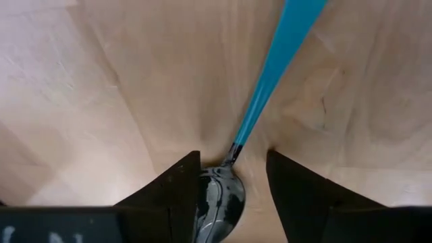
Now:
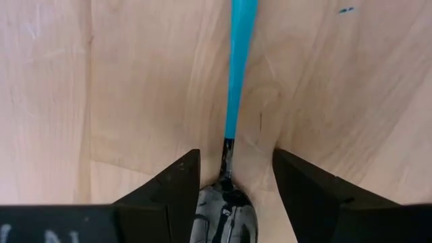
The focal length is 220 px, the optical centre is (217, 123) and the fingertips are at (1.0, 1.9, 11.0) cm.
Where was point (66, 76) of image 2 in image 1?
[112, 110]
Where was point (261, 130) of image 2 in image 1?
[326, 114]
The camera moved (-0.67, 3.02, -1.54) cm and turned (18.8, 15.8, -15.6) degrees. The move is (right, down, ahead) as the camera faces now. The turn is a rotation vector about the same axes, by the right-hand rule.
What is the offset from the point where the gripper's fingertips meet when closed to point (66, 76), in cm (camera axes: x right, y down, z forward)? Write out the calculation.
Match in image 1: (112, 110)
Lens distortion: small
With the camera's turn undone = (112, 110) rotated by (-18.8, -15.8, 15.6) degrees = (21, 144)
Parallax in y = 144 - 76 = 68 px
Pixels from centre = 144 - 123 = 21 px
Depth = (focal length * move down - pixels from centre * move ahead) / parallax = (220 * 3.02 - 21 * (-1.54)) / 68 = (664.4 - (-32.34)) / 68 = 696.74 / 68 = 10.2 cm
Right of the camera = (x - centre x) * depth / focal length = (66 - 217) * 10.2 / 220 = -7.0 cm
Down from the camera = (y - centre y) * depth / focal length = (76 - 123) * 10.2 / 220 = -2.2 cm
Offset = (right, down, depth) - fingertips = (-7.0, -2.2, 10.2) - (1.0, 1.9, 11.0) = (-8.0, -4.1, -0.8) cm
Between the fingers? no
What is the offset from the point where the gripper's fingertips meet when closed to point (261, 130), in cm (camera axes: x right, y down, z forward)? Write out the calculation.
Match in image 1: (326, 114)
Lens distortion: small
With the camera's turn undone = (326, 114) rotated by (-18.8, -15.8, 15.6) degrees = (251, 206)
Parallax in y = 206 - 130 = 76 px
Pixels from centre = 206 - 123 = 83 px
Depth = (focal length * move down - pixels from centre * move ahead) / parallax = (220 * 3.02 - 83 * (-1.54)) / 76 = (664.4 - (-127.82)) / 76 = 792.22 / 76 = 10.4 cm
Right of the camera = (x - centre x) * depth / focal length = (261 - 217) * 10.4 / 220 = 2.1 cm
Down from the camera = (y - centre y) * depth / focal length = (130 - 123) * 10.4 / 220 = 0.3 cm
Offset = (right, down, depth) - fingertips = (2.1, 0.3, 10.4) - (1.0, 1.9, 11.0) = (1.1, -1.6, -0.6) cm
Between the fingers? maybe
